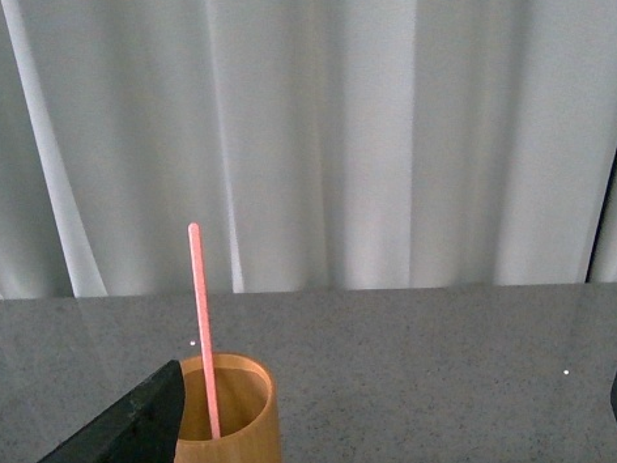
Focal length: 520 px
Measured sideways from the fingers, the position of the holder @ (228, 461) is 76 mm to the left.
Measured along the approach axis, the fingertips are short of the holder @ (228, 461) by 125 mm.
Aiming the end effector at the holder @ (228, 461) requires, in the camera image, a move down.
